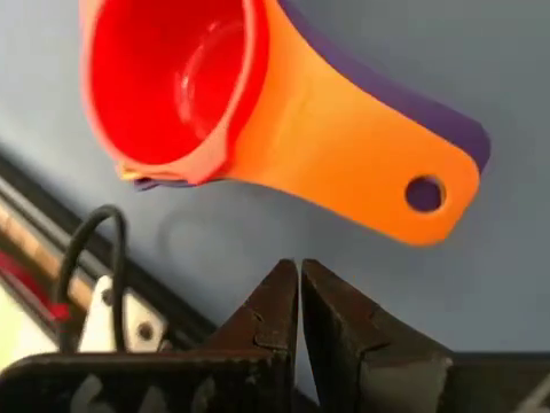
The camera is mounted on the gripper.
Q1. Distance of point (336, 241) from the lens in cm?
A1. approx. 15.1cm

Q2. Between point (481, 251) and point (338, 259), how far is it in cm?
A2. approx. 5.1cm

Q3. What depth would a depth sensor at the camera report for point (151, 233) in cm?
A3. approx. 19.2cm

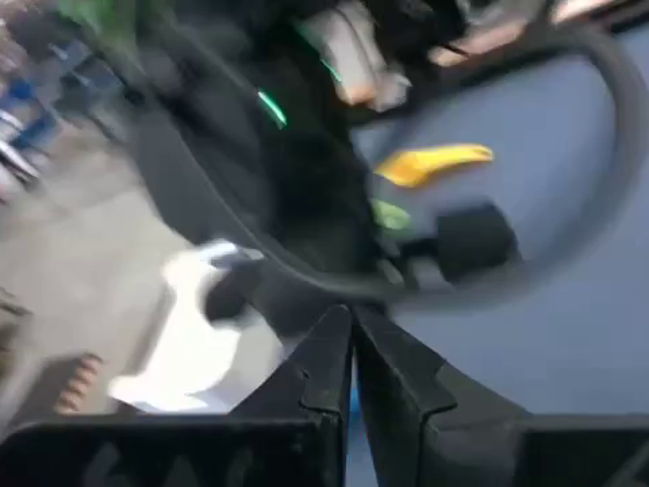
Q4. Distance of point (440, 336) from the lens in cm?
A4. approx. 39.7cm

Q5. Between point (475, 249) and point (503, 140), how far is it in cm?
A5. approx. 40.2cm

Q6. What depth would a depth sensor at the camera report for point (37, 131) in cm?
A6. approx. 494.4cm

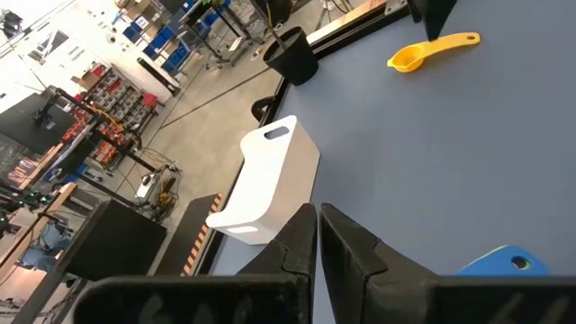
Q7. Distance of point (159, 57) from the lens in cm?
A7. approx. 556.7cm

Q8. Between point (56, 136) and point (35, 235), how far is it in cm?
A8. approx. 101.8cm

Q9. What depth would a depth sensor at the camera report for point (35, 235) in cm?
A9. approx. 233.0cm

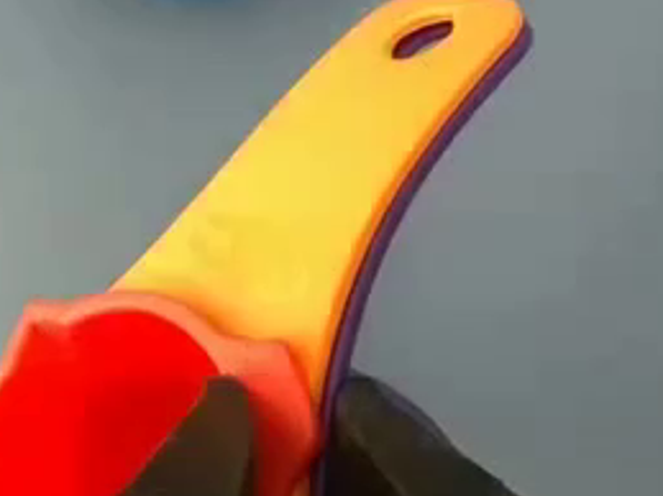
Q10. Distance of point (518, 310) from the lens in cm?
A10. approx. 22.0cm

Q11. Between point (582, 433) and point (523, 400), how far is it in cm?
A11. approx. 1.6cm

Q12. What depth would a depth sensor at the camera report for point (101, 47) in cm?
A12. approx. 24.0cm

